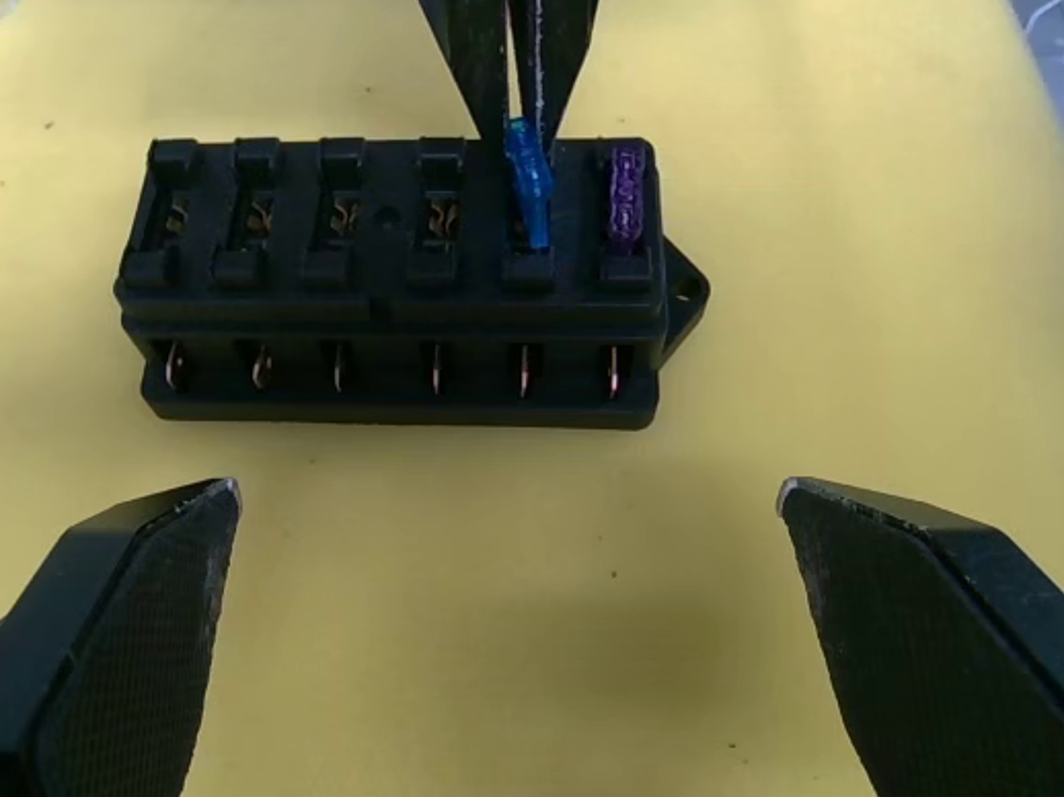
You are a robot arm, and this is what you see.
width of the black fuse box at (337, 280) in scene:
5 cm
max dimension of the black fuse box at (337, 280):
10 cm
